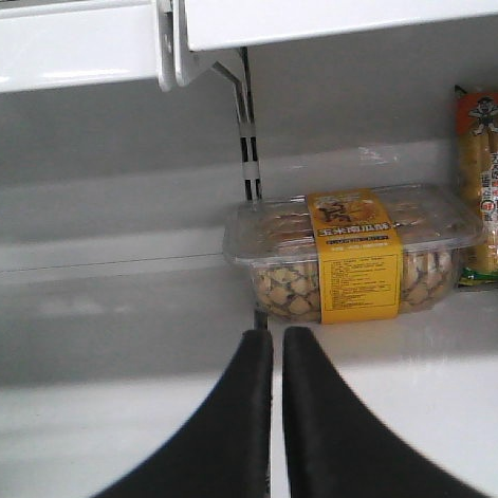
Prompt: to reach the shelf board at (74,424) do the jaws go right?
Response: Nope.

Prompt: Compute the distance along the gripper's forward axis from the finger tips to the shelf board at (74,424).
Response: 23.8 cm.

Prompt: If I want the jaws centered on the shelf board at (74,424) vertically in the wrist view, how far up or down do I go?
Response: Down: 22.0 cm.

